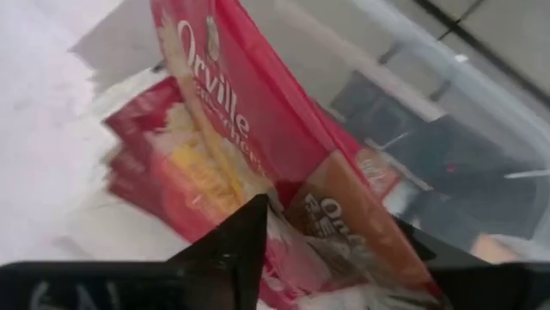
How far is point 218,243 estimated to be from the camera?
0.216 ft

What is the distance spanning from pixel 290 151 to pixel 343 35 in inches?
3.58

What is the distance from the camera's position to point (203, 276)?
4.0 cm

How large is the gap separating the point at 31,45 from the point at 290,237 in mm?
310

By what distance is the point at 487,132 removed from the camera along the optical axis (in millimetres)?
126

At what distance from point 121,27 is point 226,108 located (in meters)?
0.10

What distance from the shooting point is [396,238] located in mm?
62

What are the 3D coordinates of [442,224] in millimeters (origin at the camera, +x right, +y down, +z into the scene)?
(151, 61, 250)

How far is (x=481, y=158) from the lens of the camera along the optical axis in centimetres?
14.4

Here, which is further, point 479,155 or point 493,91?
point 479,155

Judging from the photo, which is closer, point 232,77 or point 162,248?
point 232,77

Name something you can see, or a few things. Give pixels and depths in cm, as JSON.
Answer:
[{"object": "popcorn bag", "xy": [249, 147], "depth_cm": 9.7}]

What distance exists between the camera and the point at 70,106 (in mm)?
249

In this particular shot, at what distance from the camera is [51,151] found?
0.24 meters

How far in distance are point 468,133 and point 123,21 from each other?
0.19 meters

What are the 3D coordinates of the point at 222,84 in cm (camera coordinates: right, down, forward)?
(-1.8, -2.4, 9.5)

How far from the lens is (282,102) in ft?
0.23
